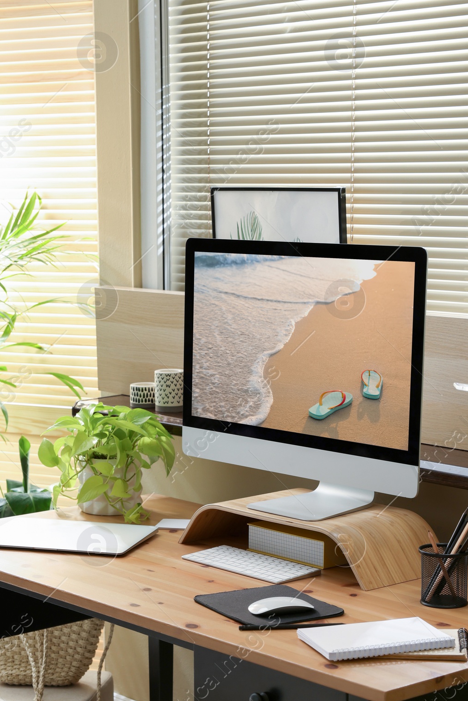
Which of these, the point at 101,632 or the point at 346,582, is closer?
the point at 346,582

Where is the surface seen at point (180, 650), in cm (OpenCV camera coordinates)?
(-15, 83, 304)

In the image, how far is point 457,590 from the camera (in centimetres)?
191

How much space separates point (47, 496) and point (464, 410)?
119 centimetres

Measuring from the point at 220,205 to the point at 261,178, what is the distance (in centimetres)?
13

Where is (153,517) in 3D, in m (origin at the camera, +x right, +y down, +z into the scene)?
(-0.18, 0.38, 2.55)

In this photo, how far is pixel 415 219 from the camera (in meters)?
2.53

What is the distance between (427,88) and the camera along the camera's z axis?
8.13 ft

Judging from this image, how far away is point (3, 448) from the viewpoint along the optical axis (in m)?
3.65

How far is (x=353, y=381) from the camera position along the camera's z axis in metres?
2.11

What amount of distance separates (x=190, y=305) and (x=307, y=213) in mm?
434

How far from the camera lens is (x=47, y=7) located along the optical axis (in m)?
3.46

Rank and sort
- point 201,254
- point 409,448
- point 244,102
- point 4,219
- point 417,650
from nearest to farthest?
point 417,650
point 409,448
point 201,254
point 244,102
point 4,219

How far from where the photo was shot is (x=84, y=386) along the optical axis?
11.3 ft

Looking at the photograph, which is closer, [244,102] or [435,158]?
[435,158]

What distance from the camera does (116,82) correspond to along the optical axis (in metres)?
3.18

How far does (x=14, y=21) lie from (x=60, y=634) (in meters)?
1.89

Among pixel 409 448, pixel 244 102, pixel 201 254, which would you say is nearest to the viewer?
pixel 409 448

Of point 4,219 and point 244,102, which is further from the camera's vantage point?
point 4,219

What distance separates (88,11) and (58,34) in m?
0.13

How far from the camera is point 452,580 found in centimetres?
191

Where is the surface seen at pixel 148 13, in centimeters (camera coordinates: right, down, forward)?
(-23, -91, 310)

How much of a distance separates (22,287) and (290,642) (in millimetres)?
2070
